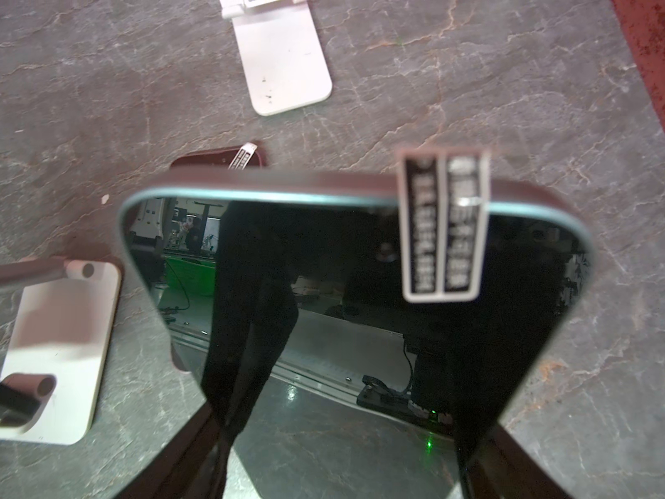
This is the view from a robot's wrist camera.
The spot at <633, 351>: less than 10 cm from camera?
No.
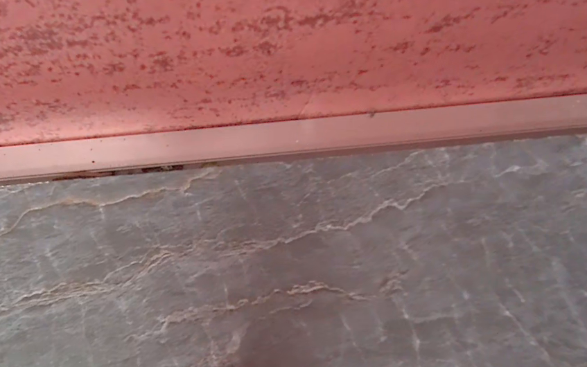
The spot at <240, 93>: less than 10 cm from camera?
No.
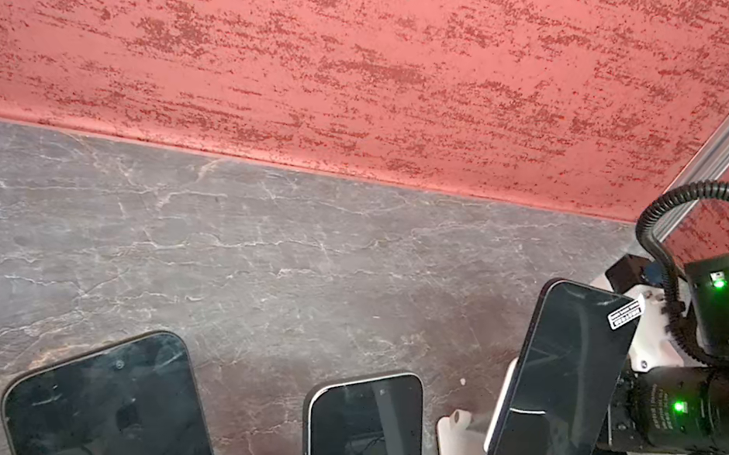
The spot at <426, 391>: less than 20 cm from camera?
No.
